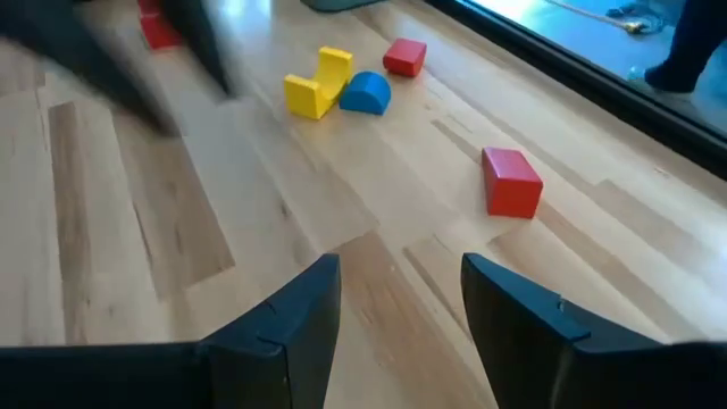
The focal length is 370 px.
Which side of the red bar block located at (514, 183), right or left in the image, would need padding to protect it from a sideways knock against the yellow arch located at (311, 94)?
left

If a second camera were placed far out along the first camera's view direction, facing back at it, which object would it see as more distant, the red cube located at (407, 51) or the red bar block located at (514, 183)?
the red bar block

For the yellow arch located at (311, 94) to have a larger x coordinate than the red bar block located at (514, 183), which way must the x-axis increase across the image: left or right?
left

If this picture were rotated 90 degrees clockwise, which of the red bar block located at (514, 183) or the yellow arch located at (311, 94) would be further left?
the red bar block

